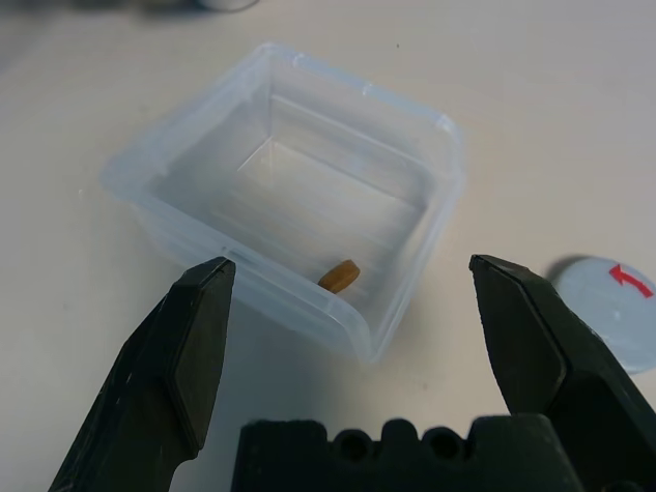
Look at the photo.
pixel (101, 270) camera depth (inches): 7.5
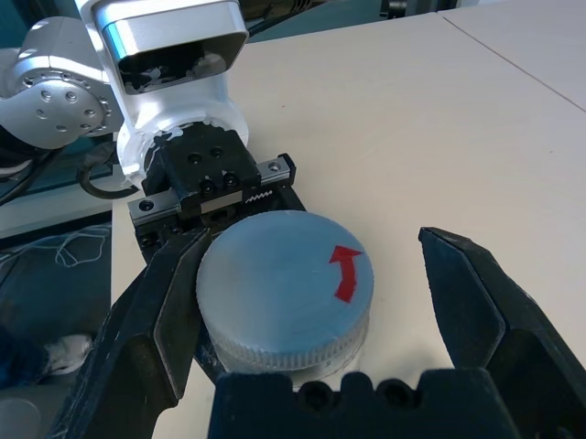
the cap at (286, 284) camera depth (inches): 3.8
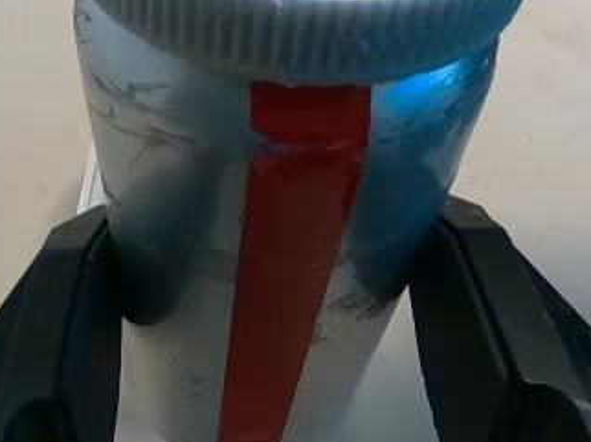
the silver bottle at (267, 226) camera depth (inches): 3.3
